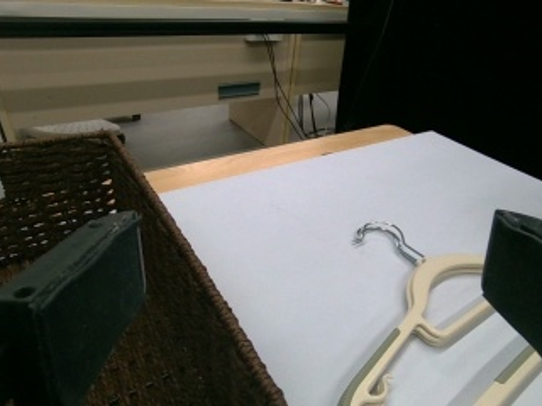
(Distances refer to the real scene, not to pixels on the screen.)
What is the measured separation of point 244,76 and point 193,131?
2.061 feet

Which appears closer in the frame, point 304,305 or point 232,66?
point 304,305

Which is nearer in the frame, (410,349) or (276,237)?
(410,349)

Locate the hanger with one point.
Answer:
(425,327)

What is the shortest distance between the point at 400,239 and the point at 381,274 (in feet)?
0.229

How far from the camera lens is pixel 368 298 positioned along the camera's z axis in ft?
1.155

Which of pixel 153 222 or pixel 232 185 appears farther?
pixel 232 185

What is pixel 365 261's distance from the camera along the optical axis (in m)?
0.397

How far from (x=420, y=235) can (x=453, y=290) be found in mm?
88

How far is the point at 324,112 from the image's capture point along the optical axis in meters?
2.127

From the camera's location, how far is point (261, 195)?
0.492 meters

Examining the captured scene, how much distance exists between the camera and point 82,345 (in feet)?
0.223

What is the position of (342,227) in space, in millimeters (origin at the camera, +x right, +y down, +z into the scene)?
(88, 30, 447)

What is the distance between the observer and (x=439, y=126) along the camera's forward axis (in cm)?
122.4

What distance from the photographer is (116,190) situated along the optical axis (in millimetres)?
358

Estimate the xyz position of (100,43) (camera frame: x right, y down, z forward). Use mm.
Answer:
(-588, -554, 1270)

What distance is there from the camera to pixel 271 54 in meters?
1.622

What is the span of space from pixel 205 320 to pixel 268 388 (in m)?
0.065
